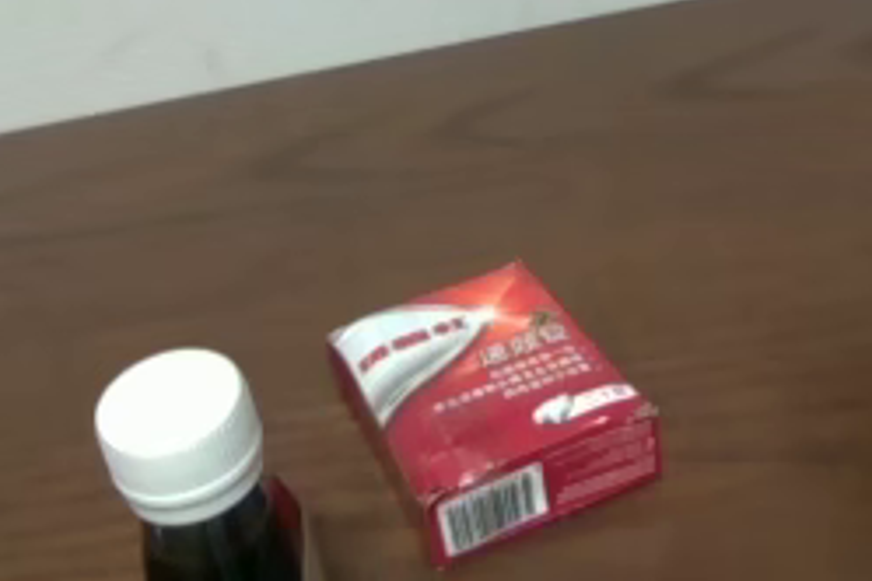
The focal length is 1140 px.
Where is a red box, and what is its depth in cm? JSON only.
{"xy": [506, 418], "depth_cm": 31.6}
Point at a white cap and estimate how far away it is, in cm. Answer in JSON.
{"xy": [176, 418], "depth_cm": 22.0}
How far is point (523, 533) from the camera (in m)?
0.322
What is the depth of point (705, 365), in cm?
37.1
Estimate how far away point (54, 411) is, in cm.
40.3
